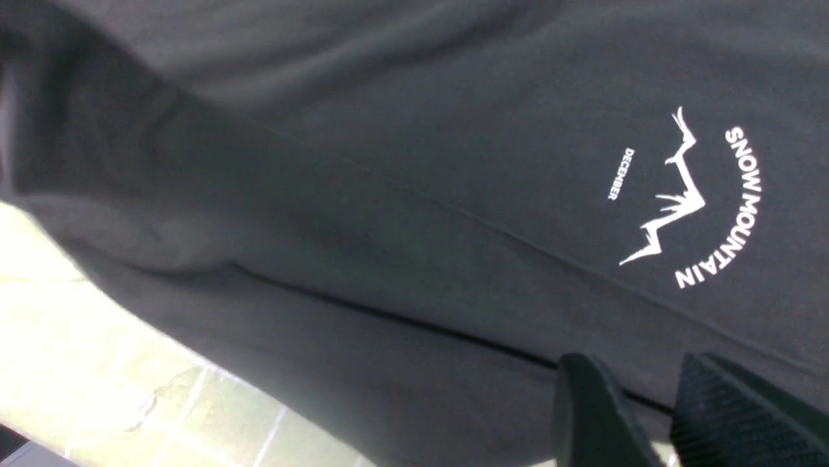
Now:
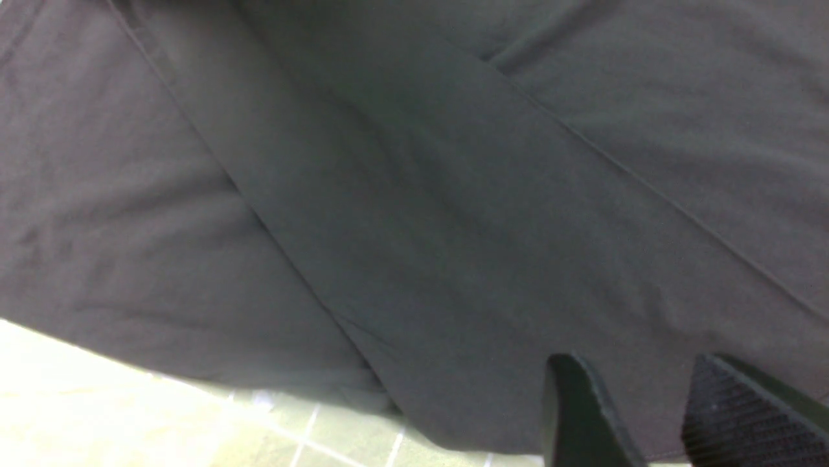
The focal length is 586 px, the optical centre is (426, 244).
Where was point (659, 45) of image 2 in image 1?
out of view
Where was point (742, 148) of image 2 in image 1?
[793, 50]
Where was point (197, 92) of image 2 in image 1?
out of view
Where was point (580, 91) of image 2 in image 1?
out of view
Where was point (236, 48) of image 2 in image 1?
out of view
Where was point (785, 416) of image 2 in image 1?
on the gripper
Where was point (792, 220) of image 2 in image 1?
out of view
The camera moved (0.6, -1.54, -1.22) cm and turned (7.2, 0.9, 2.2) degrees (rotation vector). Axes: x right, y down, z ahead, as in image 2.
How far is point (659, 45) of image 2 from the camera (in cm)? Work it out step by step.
Same point in image 1: out of view, so can't triangulate
Depth by eye ≈ 37.4 cm
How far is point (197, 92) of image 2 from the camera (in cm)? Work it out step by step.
Same point in image 1: out of view, so can't triangulate
Depth by eye ≈ 37.5 cm
